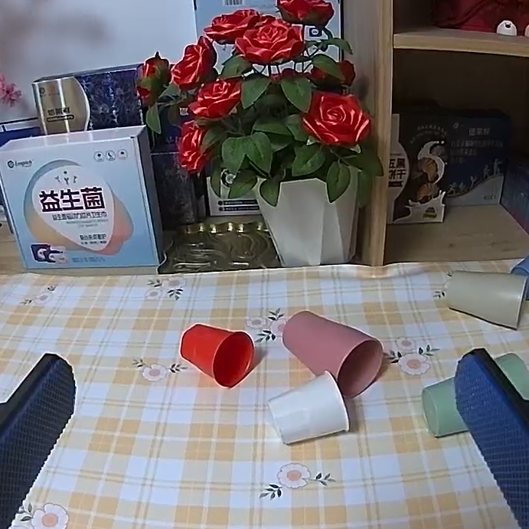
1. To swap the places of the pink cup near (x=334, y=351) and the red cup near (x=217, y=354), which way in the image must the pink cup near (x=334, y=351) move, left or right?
left
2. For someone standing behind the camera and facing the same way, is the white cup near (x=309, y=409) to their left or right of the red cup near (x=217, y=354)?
right
